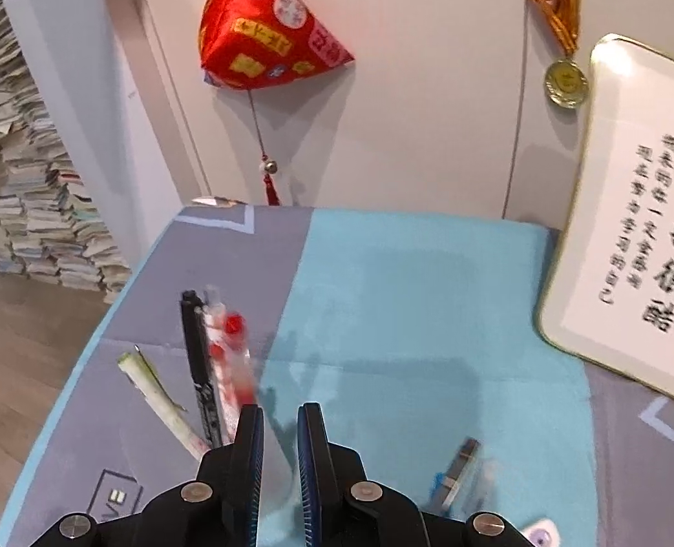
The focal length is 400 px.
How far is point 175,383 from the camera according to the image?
283mm

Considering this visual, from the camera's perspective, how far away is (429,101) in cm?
50.7

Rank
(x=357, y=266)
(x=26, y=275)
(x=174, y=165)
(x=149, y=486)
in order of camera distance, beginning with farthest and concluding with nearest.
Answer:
(x=26, y=275) → (x=174, y=165) → (x=357, y=266) → (x=149, y=486)

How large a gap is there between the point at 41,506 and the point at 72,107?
62.3 cm

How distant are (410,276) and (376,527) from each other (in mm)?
288

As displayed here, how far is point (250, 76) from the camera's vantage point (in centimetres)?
40.9

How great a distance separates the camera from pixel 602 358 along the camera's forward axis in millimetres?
261

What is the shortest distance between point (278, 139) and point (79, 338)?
2.821ft

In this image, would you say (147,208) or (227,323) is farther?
(147,208)

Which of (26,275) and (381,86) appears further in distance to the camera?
(26,275)

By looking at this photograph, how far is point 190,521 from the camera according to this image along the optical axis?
0.204 feet

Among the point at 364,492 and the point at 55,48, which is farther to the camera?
the point at 55,48

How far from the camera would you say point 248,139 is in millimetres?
614

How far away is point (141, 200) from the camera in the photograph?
0.675 metres

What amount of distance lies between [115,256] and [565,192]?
1026 millimetres

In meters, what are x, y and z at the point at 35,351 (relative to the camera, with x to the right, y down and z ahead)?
(-0.928, 0.226, 0.960)

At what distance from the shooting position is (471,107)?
49.7 cm

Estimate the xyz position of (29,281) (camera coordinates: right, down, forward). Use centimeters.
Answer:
(-116.8, 0.1, 119.5)

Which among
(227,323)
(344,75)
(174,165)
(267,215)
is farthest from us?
(174,165)

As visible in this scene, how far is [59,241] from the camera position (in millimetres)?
985

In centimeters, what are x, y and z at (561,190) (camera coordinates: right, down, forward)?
(35.3, -13.5, 54.2)

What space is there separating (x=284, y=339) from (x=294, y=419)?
0.231ft

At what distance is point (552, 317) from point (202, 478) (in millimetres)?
281
